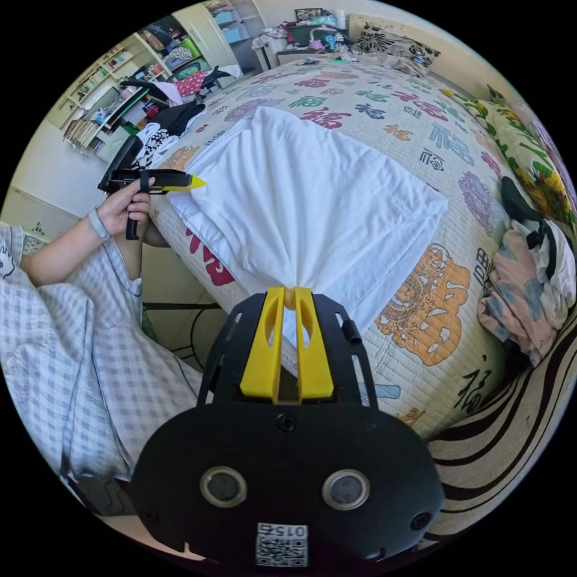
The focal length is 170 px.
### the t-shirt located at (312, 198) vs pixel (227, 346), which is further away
t-shirt located at (312, 198)

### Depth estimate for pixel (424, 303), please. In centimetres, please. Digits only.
18.6

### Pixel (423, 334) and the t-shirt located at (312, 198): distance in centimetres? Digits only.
25.1

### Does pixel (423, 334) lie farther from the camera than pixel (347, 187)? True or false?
false

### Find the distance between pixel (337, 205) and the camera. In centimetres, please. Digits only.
22.3

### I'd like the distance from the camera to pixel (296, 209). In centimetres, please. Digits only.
23.3

